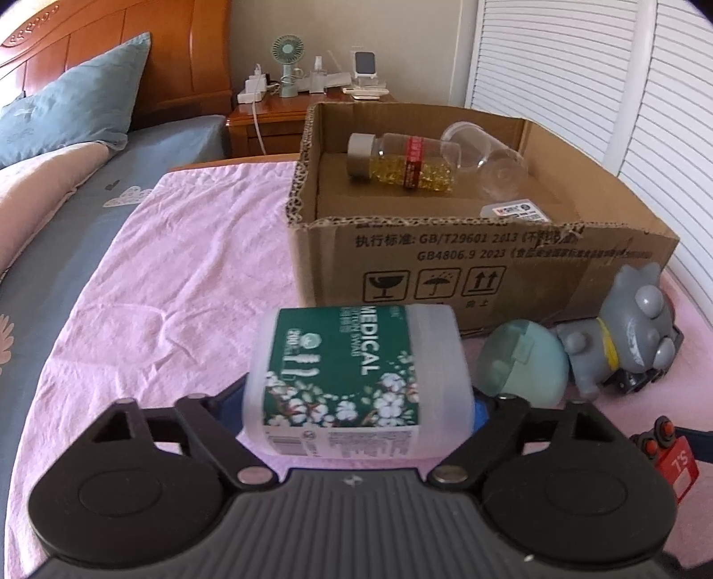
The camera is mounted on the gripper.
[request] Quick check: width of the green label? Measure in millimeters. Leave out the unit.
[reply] 51
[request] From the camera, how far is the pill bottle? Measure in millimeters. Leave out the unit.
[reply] 249
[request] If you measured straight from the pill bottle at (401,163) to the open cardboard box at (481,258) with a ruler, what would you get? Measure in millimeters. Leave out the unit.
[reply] 144
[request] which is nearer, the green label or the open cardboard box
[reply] green label
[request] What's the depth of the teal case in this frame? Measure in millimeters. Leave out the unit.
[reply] 145
